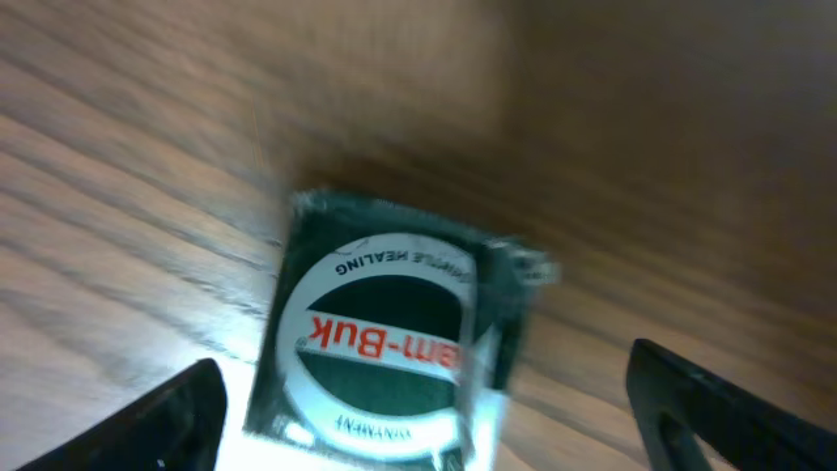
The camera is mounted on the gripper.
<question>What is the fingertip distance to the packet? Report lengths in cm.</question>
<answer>2.2 cm</answer>
